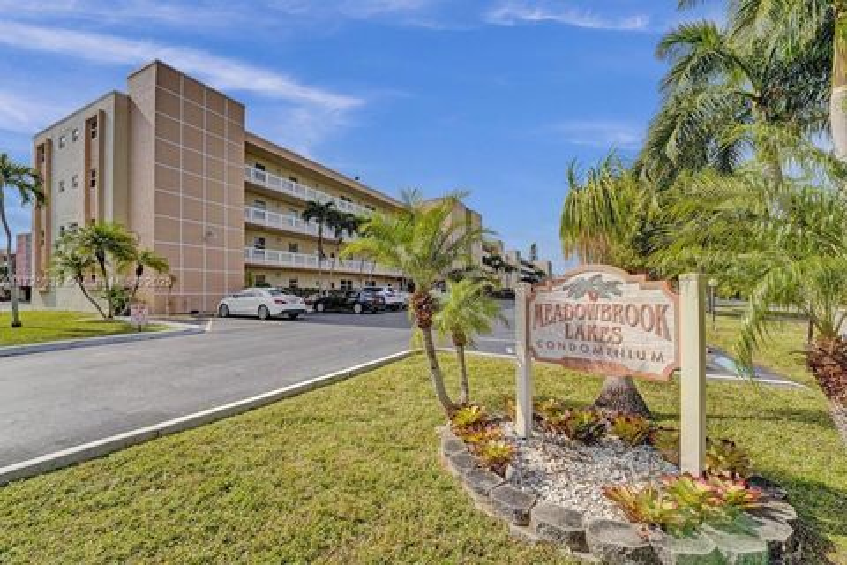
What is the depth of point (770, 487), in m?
3.550
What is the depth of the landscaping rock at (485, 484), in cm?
360.1
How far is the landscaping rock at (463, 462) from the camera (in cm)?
392.6
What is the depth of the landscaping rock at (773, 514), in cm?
305.3
